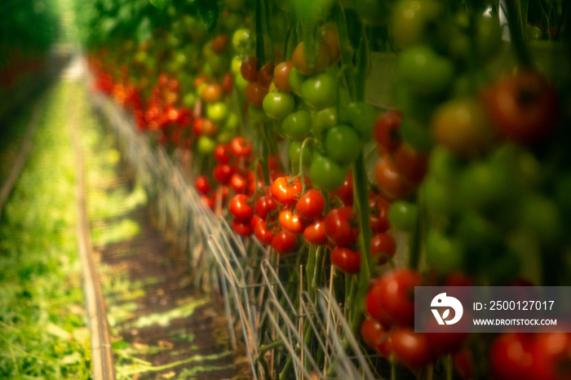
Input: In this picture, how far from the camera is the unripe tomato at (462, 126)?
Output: Approx. 72.9 centimetres.
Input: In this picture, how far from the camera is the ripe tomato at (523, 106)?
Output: Approx. 71.5 centimetres.
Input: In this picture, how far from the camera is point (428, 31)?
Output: Approx. 79.0 centimetres.
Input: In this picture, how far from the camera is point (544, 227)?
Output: Approx. 71.7 centimetres.
